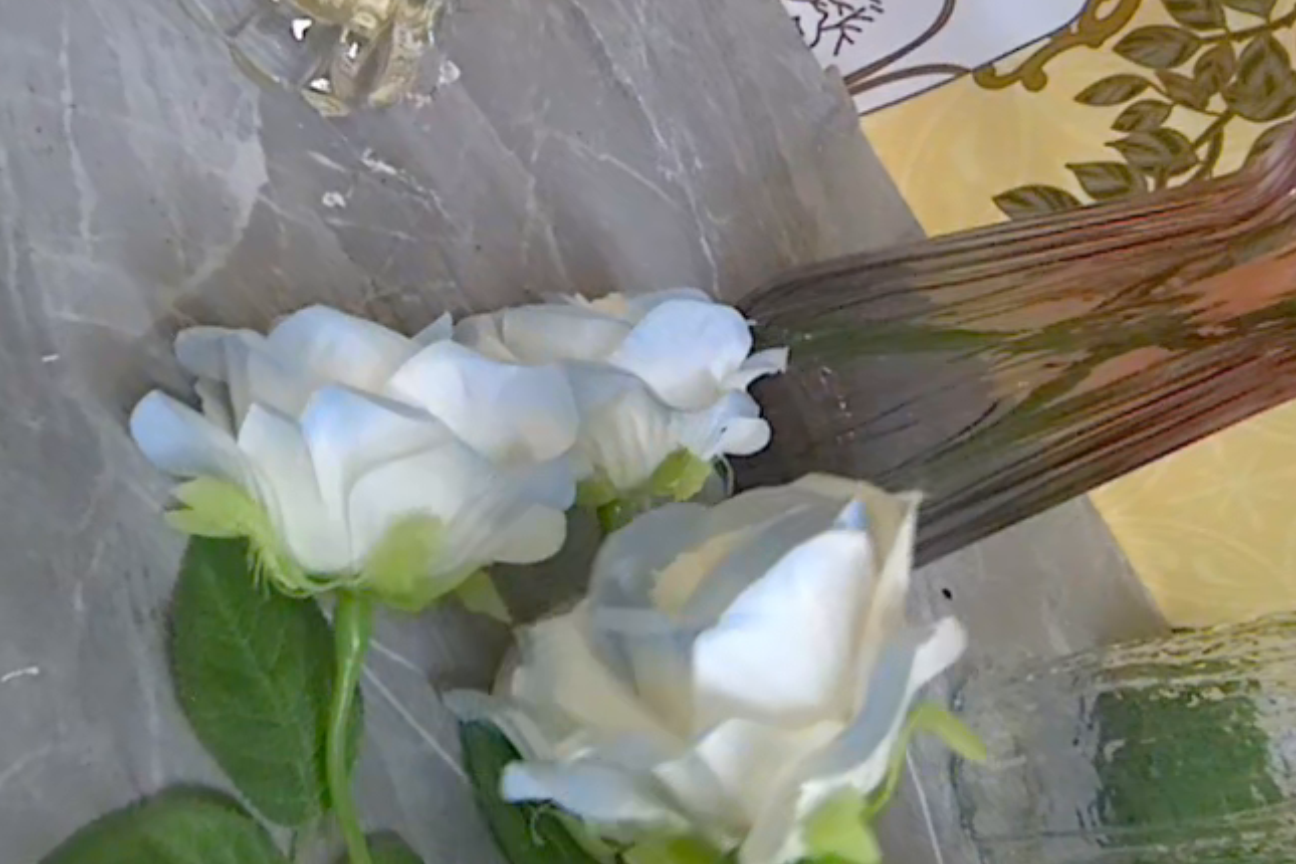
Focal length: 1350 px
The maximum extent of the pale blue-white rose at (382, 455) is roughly 9.0 centimetres.
